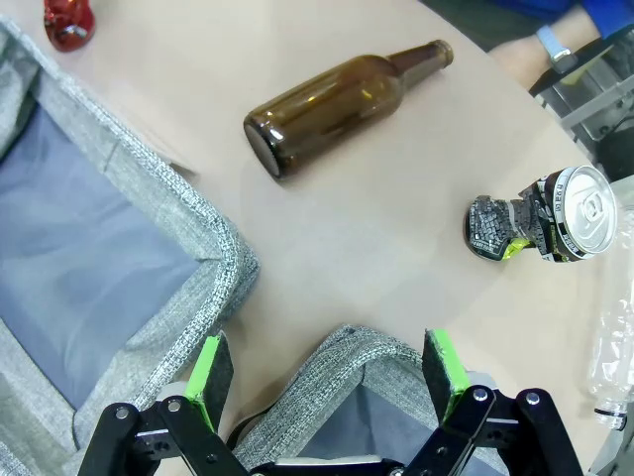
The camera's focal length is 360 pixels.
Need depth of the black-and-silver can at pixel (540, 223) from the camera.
199 millimetres

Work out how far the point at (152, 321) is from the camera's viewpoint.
231 millimetres

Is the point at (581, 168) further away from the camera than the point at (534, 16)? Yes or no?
no

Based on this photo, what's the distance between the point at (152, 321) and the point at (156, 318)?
4 millimetres

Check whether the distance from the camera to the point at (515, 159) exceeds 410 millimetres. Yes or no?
no

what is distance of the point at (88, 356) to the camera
218 millimetres

